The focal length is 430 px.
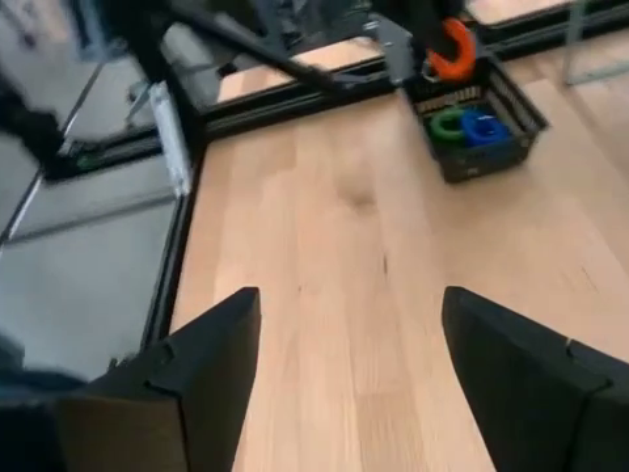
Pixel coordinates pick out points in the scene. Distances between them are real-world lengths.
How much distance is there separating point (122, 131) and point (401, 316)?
569 mm

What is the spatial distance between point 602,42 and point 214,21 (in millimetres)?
493

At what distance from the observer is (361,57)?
677mm

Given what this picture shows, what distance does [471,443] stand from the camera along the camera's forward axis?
0.993 ft

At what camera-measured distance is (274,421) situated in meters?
0.35

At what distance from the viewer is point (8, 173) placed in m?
2.60

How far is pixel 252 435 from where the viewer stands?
35.2 cm

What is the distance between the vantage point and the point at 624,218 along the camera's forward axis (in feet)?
1.24

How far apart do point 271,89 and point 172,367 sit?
63.9 centimetres

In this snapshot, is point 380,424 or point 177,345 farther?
point 380,424

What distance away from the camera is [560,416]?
0.211ft

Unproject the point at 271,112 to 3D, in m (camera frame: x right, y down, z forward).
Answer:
(-0.062, -0.182, 0.624)

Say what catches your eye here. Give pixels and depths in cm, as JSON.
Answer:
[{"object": "green loop clip", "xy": [447, 125], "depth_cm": 50.9}, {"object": "blue loop clip", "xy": [484, 127], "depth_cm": 48.0}]

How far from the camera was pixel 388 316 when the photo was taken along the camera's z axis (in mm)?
384

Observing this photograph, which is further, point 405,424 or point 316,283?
point 316,283

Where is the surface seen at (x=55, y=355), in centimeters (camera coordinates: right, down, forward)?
(-95.6, 44.3, 157.0)

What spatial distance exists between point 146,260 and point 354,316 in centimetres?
154.6

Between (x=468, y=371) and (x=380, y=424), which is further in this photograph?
(x=380, y=424)
